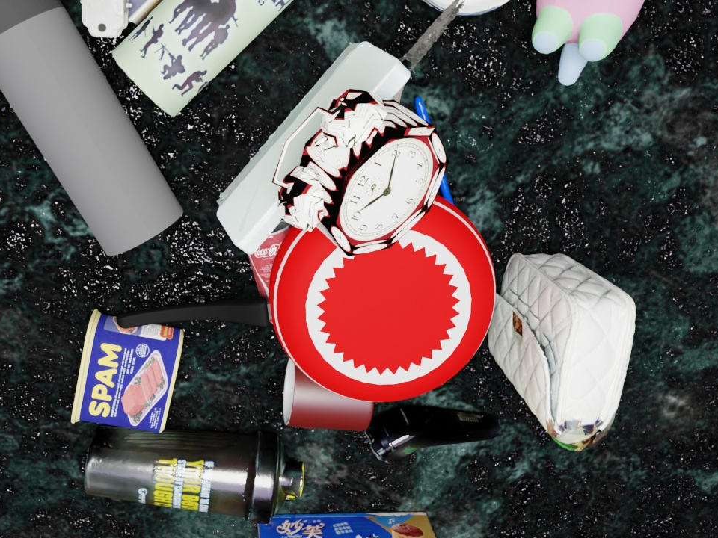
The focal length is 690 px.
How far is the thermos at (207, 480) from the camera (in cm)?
72.7
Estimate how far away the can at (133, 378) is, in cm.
70.1
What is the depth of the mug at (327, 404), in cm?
72.8
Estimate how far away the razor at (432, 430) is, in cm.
76.2
